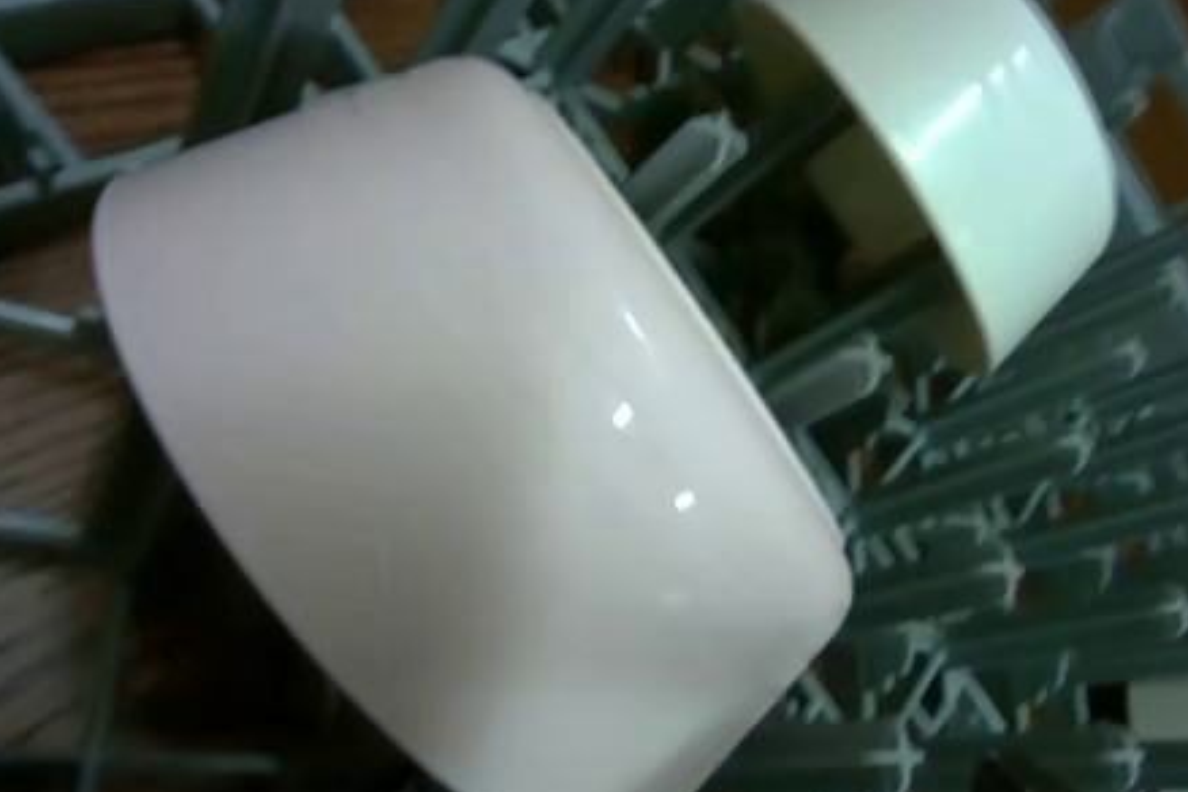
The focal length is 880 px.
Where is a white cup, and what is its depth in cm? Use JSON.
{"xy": [495, 476], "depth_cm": 8.4}
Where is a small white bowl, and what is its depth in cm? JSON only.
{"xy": [972, 164], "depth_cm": 19.1}
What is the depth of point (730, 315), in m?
0.258
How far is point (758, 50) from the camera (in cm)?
22.1
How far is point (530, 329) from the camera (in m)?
0.086
